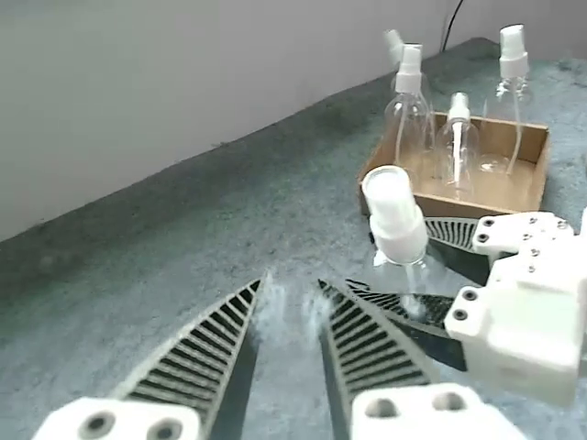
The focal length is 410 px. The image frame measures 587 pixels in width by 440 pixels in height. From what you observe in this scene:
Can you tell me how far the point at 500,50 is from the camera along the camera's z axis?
669mm

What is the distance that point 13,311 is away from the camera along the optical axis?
1.269ft

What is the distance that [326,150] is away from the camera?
0.518 meters

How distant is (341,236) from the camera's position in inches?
16.07

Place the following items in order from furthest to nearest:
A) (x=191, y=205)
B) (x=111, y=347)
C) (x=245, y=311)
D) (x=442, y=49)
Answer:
1. (x=442, y=49)
2. (x=191, y=205)
3. (x=111, y=347)
4. (x=245, y=311)

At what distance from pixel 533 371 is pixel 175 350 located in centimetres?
12.1

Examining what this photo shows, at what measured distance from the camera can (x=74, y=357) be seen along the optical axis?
0.343 m

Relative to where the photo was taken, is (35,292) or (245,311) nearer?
(245,311)

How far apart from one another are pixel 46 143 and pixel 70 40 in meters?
0.109

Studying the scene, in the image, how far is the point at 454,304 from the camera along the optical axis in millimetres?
167

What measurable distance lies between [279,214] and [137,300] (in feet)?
0.532

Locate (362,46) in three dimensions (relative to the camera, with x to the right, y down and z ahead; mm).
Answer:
(102, -252, 608)

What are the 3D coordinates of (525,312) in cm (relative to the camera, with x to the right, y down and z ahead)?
(8.3, 3.4, 14.9)

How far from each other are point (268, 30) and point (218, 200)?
0.222 meters

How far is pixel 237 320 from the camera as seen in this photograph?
0.354ft

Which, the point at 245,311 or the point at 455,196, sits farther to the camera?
the point at 455,196

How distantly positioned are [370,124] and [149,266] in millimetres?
332

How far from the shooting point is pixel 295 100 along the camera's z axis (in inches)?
23.26

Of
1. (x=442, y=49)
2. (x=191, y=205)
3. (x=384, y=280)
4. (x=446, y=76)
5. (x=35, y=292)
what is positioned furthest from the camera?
(x=442, y=49)

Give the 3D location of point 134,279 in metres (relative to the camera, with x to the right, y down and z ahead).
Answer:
(-0.152, 0.058, 0.399)

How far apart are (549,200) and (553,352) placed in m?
0.327

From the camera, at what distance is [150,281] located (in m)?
0.394
